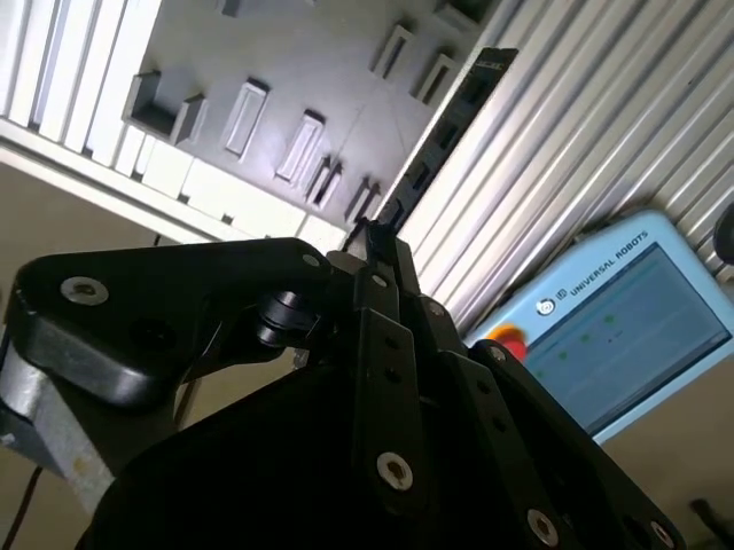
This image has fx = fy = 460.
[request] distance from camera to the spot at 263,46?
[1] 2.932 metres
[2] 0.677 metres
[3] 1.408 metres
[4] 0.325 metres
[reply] 4
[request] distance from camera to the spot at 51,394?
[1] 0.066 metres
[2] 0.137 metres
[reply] 1
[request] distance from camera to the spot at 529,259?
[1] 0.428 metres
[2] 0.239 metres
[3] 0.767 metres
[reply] 1
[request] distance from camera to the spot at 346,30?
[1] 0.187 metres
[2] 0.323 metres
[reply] 2
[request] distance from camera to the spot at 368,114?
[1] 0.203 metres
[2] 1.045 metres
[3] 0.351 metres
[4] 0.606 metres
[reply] 3
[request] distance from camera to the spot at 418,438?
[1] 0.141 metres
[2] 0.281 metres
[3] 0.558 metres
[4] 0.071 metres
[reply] 4
